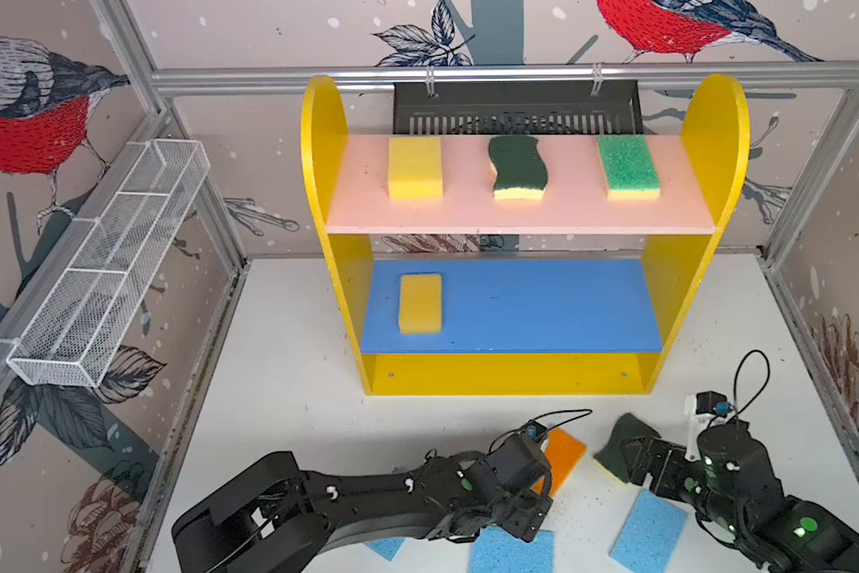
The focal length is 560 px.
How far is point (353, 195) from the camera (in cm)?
73.9
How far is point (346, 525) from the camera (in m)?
0.481
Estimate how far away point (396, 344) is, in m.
0.911
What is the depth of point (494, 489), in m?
0.662
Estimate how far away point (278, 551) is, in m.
0.434
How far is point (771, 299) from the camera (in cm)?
115.5
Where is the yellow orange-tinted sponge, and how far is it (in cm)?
(419, 294), 94.6 cm
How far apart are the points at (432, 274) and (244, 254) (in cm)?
53.5
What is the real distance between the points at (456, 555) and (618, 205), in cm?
55.3
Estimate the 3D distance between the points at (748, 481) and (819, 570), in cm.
9.6
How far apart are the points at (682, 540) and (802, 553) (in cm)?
31.4
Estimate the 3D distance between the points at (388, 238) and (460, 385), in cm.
41.6
